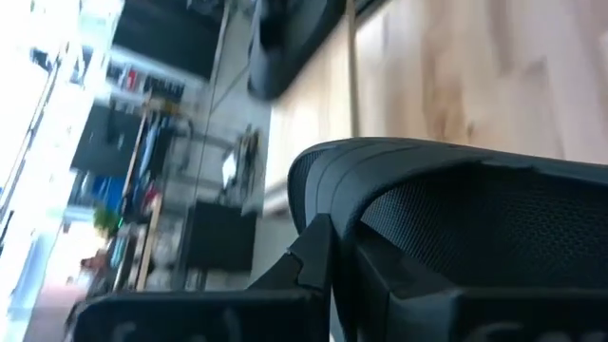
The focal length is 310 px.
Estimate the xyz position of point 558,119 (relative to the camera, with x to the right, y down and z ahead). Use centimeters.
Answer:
(24.4, -5.3, 29.5)

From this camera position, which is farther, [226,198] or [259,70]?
[226,198]

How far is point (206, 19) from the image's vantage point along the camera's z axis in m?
5.173

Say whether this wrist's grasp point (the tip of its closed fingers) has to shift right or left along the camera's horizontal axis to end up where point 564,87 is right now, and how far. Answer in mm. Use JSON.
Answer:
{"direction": "right", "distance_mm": 241}

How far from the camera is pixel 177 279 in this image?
2.638 metres

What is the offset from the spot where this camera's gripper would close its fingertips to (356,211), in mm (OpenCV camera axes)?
(4, -9, -23)

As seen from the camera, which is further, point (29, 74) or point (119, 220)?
point (29, 74)

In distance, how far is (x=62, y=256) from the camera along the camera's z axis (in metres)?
3.708

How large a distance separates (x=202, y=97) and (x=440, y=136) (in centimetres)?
565.0

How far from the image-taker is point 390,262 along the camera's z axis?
70mm

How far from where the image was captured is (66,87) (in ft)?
13.606

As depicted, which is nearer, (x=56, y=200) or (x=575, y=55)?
(x=575, y=55)

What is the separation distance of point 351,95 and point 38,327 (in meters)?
5.017

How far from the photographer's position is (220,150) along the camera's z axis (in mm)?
3929

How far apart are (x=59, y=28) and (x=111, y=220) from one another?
3.423 m

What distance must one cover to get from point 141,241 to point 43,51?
3308 millimetres

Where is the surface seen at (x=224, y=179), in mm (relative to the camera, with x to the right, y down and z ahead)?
(-920, 55, 3453)

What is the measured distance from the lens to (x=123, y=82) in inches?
191.16

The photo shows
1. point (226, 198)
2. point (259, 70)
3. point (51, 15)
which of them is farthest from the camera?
point (51, 15)

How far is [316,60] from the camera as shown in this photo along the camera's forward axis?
423 millimetres

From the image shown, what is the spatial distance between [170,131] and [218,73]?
256.2 centimetres

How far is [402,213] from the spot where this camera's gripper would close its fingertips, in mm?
40

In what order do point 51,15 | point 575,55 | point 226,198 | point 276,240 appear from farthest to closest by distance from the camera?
point 51,15, point 226,198, point 276,240, point 575,55

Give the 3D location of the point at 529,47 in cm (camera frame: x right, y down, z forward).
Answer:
(24.3, -13.8, 33.2)

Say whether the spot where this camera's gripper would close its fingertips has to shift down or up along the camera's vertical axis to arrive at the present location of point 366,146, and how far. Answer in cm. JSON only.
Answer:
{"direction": "up", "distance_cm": 3.0}

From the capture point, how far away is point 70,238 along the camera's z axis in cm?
374.4

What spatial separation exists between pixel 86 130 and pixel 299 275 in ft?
10.776
